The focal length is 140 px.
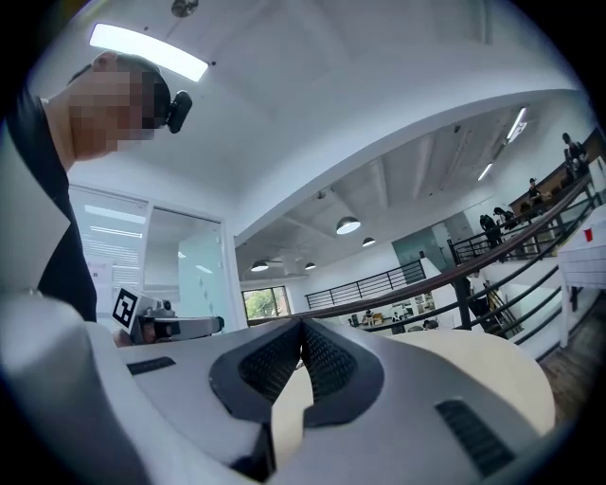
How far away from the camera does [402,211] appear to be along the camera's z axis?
5.499 m

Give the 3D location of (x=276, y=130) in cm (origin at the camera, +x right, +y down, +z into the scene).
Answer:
(-42.2, -175.3, 182.4)

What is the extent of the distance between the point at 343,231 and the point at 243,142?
2546 mm

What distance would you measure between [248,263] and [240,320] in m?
3.549

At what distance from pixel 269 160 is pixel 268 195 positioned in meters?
0.613

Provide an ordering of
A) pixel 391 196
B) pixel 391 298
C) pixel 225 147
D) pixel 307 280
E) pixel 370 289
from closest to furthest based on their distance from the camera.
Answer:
pixel 391 298 → pixel 225 147 → pixel 391 196 → pixel 370 289 → pixel 307 280

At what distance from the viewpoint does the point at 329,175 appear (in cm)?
129.2

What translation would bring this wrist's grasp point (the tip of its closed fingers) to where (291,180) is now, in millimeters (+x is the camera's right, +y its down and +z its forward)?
(-128, -753, 1363)

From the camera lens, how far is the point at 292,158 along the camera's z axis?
154.1 centimetres

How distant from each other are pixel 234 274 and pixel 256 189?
1.152 meters

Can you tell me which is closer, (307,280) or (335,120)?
(335,120)

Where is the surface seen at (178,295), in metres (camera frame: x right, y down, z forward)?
(-1.245, 0.498, 1.114)

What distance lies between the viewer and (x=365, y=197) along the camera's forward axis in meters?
4.632

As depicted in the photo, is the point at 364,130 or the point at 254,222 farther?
the point at 254,222

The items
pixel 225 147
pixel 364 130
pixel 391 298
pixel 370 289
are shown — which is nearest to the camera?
pixel 391 298

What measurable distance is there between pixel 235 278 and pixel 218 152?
2007mm

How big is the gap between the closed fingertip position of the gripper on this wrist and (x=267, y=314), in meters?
6.589

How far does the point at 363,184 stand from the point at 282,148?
3.103m

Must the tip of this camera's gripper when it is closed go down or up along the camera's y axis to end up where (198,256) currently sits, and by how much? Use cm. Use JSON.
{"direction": "down", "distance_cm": 7.6}

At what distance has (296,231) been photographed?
510.6cm

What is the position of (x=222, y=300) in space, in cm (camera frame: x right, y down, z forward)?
(-93.2, 64.4, 147.0)

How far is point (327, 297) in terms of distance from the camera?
22.281 ft

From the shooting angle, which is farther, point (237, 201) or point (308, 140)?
point (237, 201)

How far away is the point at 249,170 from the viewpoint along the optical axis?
2.065 metres

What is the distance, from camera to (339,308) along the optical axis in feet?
3.547

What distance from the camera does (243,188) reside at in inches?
80.84

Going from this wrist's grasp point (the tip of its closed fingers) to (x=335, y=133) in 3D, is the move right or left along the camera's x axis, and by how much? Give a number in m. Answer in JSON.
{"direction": "right", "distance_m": 0.339}
